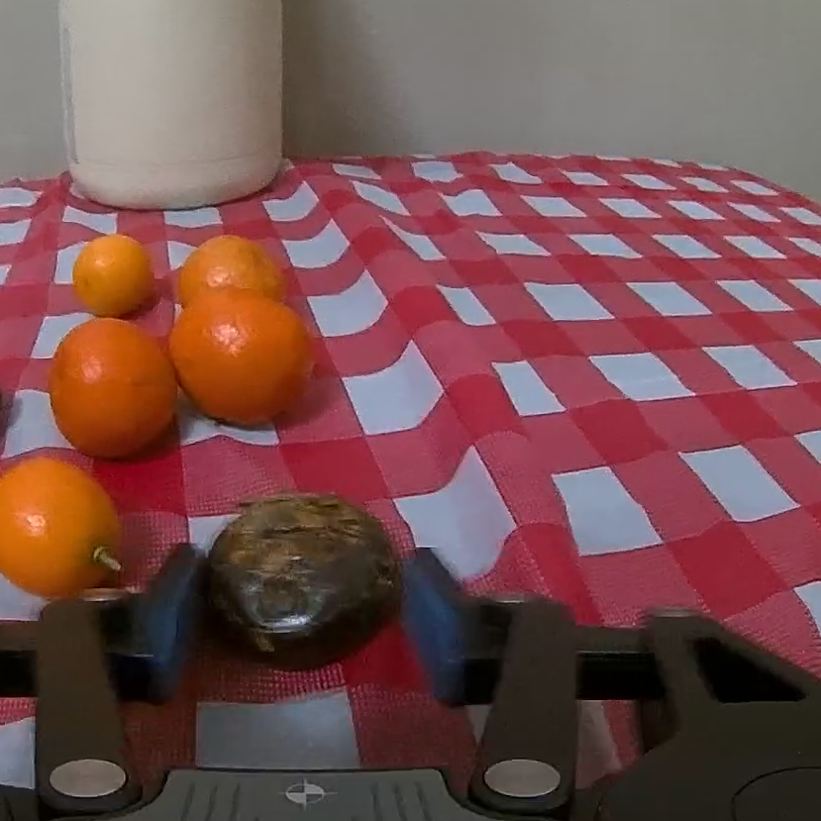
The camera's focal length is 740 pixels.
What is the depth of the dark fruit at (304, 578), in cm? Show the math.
Physical size ≈ 3.3 cm
Opposite edges: (304, 494), (304, 668)
Size in pixels = 668 - 494 = 174 px
Distance from the camera = focal length · physical size / size in pixels = 740 · 3.3 / 174 = 14.0 cm
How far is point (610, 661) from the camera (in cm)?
8.8
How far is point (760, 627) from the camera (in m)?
0.151
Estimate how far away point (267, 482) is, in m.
0.202
